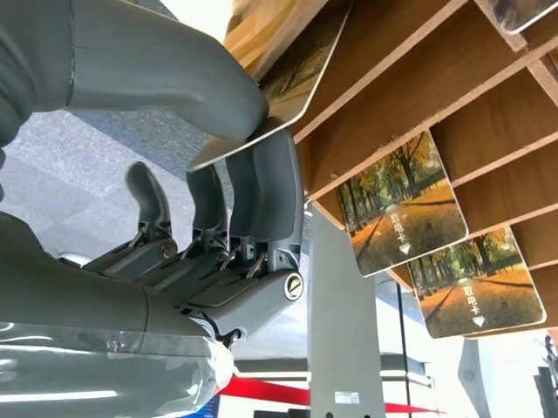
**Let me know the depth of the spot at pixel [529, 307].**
0.162 metres.

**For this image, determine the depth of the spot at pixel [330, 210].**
0.194 metres.

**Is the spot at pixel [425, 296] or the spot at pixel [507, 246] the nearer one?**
The spot at pixel [507, 246].

